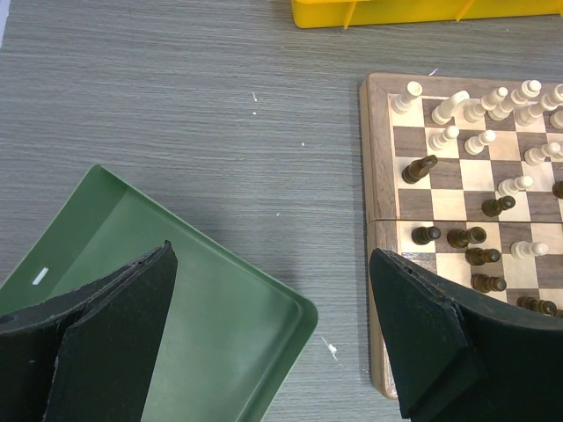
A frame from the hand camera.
from the camera's view, the dark brown pawn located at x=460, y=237 is, relative to the smooth green plastic tray located at x=239, y=329, on the right.
Horizontally in the image, the smooth green plastic tray located at x=239, y=329 is, relative to the checked wooden board located at x=446, y=200, to the left.
Vertical direction of the dark brown pawn from the smooth green plastic tray located at x=239, y=329 in the frame: up
the on-screen vertical direction for getting the checked wooden board located at x=446, y=200 to the smooth green plastic tray located at x=239, y=329 is down
